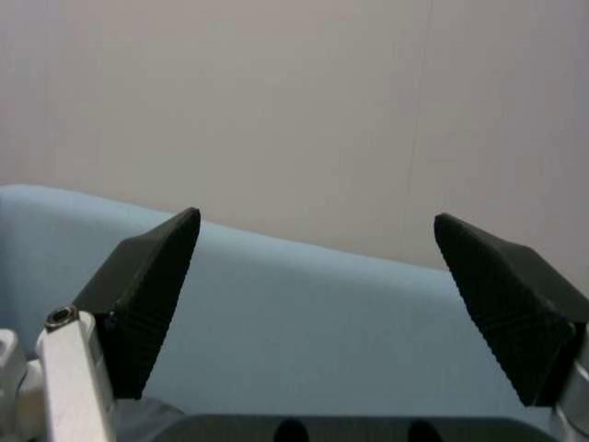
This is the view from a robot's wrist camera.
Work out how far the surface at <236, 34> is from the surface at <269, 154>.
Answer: My estimate is 15.5 cm.
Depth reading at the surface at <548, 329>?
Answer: About 7.2 cm.
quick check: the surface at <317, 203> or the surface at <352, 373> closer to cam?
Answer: Should be the surface at <352, 373>.
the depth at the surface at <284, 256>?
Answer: I'd say 37.5 cm.
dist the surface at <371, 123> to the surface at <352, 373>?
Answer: I get 26.2 cm.
